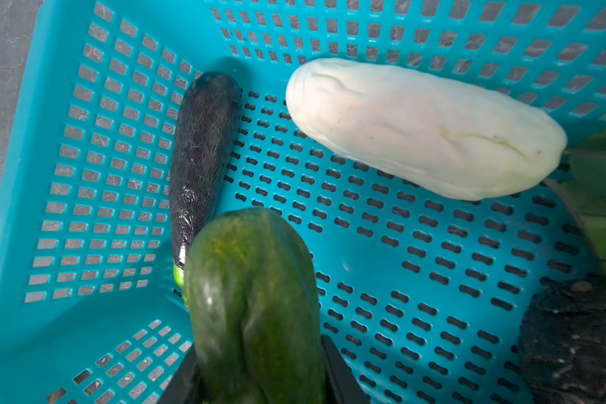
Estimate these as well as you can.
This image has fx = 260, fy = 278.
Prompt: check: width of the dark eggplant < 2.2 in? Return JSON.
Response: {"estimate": true}

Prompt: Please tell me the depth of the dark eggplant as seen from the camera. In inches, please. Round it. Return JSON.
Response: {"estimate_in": 7}

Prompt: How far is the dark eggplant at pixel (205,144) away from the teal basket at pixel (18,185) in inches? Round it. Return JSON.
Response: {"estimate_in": 4}

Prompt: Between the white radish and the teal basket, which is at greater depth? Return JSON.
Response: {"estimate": "teal basket"}

